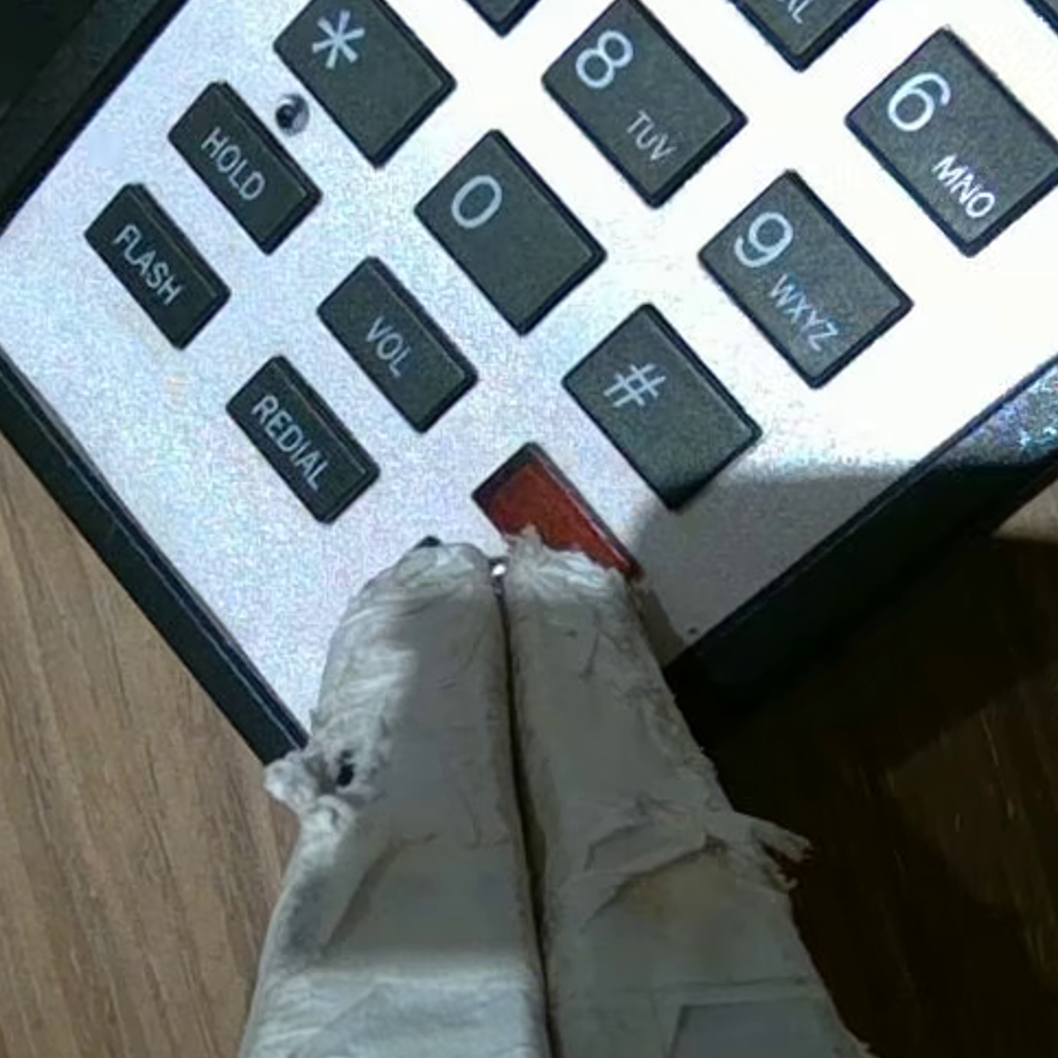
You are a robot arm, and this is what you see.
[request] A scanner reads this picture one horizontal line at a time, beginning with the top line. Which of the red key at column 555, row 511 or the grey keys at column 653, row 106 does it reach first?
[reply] the grey keys
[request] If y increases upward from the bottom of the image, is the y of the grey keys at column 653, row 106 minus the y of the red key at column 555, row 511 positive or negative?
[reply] positive
